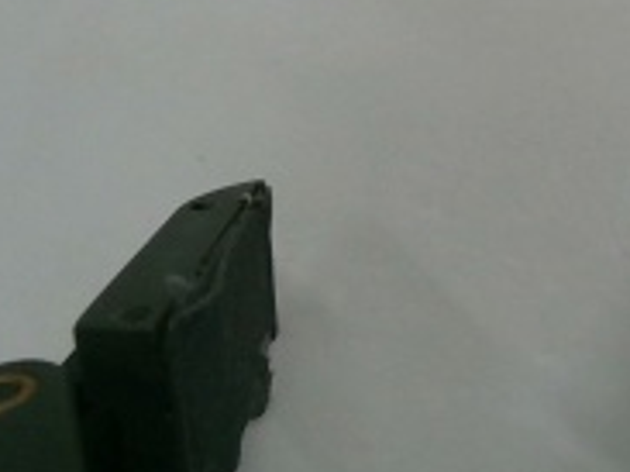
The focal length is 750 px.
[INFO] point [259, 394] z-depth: 107 millimetres.
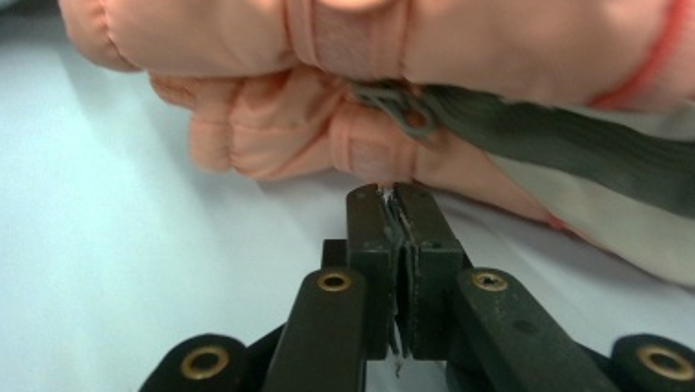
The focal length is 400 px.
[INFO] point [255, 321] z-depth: 122 millimetres.
